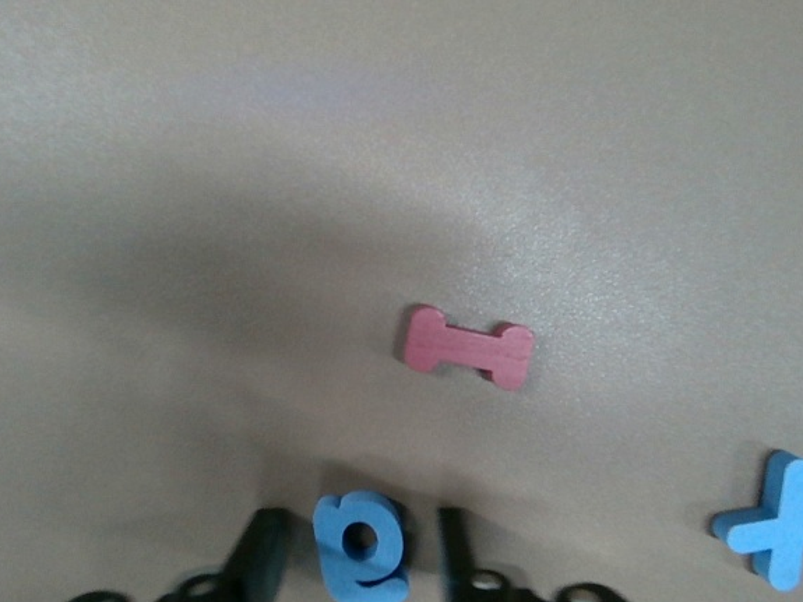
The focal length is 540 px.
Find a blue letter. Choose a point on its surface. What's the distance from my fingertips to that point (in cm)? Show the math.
Where the fingertips would meet: at (359, 534), depth ≈ 16.4 cm
Blue letter: at (361, 549), depth ≈ 15.3 cm
Ahead = object depth − fingertip depth = 15.3 − 16.4 = -1.1 cm
Right of the fingertips ≈ 0.1 cm
Down from the fingertips ≈ 0.1 cm
Total distance = √(ahead² + right² + down²) = √((-1.1)² + 0.1² + 0.1²) = 1.1 cm
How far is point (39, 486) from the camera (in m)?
0.151
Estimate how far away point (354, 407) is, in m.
0.149
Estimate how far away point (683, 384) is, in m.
0.149
